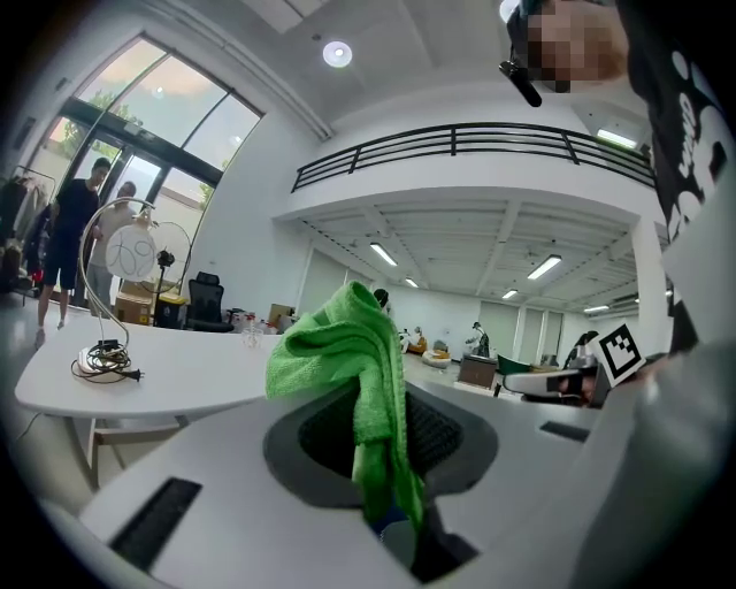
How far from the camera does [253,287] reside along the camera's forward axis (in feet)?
9.46

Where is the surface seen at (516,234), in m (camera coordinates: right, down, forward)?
(2.270, -0.937, 2.170)

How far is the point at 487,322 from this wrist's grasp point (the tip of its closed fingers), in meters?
6.26

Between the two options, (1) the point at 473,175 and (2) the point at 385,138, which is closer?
(1) the point at 473,175

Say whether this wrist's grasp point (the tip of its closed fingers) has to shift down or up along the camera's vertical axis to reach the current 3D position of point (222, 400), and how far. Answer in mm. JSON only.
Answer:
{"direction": "down", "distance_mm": 201}

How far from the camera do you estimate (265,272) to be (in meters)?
3.05

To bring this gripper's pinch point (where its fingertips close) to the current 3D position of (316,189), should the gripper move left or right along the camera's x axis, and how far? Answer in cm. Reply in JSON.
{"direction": "left", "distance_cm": 89.6}

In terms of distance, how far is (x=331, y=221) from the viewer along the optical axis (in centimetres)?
327.8

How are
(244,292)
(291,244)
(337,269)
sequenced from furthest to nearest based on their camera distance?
(337,269), (291,244), (244,292)

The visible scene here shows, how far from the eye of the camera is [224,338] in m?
0.68

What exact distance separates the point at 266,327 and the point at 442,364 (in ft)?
15.70

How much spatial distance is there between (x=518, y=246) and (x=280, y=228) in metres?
4.53

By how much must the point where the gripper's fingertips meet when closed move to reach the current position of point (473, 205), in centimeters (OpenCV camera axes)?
(131.5, -121.0, 182.3)

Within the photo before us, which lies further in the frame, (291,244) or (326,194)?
(291,244)

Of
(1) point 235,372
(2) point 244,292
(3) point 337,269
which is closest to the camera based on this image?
(1) point 235,372

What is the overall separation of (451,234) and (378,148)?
1843 mm

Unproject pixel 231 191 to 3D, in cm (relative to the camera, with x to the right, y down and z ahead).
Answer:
(-240.6, -176.8, 225.5)

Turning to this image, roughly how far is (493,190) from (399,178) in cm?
102.9

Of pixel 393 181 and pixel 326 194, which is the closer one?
pixel 393 181

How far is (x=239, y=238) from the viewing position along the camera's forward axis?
2556 millimetres

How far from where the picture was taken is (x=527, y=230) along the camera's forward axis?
6.530 feet

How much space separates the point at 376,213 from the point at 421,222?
751mm

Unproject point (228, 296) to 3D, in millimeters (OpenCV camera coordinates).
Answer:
(-2475, 40, 2509)

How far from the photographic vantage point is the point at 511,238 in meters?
2.34

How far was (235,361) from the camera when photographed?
0.51 meters

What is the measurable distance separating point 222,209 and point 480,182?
12.014 ft

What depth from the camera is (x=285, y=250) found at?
3368 mm
